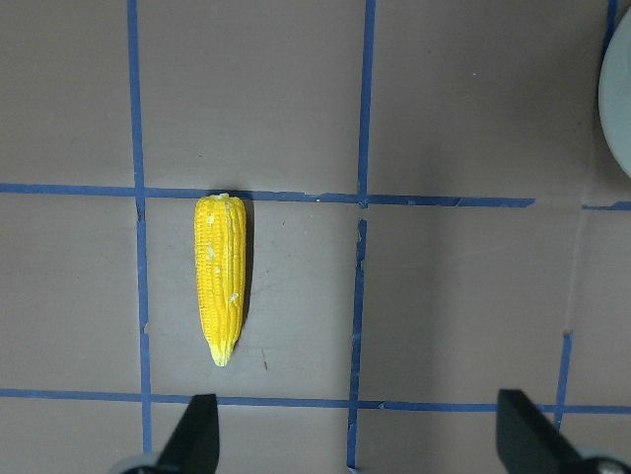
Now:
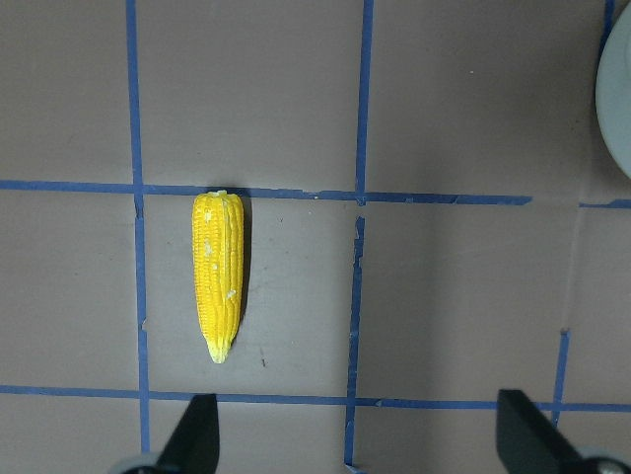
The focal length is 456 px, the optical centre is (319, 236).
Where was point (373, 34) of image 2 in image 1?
[375, 36]
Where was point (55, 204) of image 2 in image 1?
[57, 208]
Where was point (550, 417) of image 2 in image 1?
[553, 419]
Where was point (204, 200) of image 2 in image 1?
[207, 204]
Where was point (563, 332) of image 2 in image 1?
[566, 334]
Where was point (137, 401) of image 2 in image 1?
[139, 404]
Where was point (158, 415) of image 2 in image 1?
[160, 417]
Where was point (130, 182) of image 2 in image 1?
[132, 185]
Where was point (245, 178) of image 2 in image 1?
[246, 181]
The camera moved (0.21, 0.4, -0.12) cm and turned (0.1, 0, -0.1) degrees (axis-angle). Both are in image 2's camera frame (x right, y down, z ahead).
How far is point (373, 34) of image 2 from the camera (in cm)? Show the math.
Same point in image 1: (375, 36)
Lens distortion: small
Corrected for the turn = (375, 36) rotated by (-0.1, 0, 0.1) degrees = (375, 37)
Disparity in y = 37 - 34 = 3 px, too small to triangulate
Depth by eye ≈ 46.9 cm
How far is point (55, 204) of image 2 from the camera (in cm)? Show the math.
Same point in image 1: (57, 208)
Lens distortion: small
Corrected for the turn = (57, 208) rotated by (-0.1, 0, 0.1) degrees = (57, 208)
Disparity in y = 208 - 204 = 4 px, too small to triangulate
Depth by eye ≈ 50.0 cm
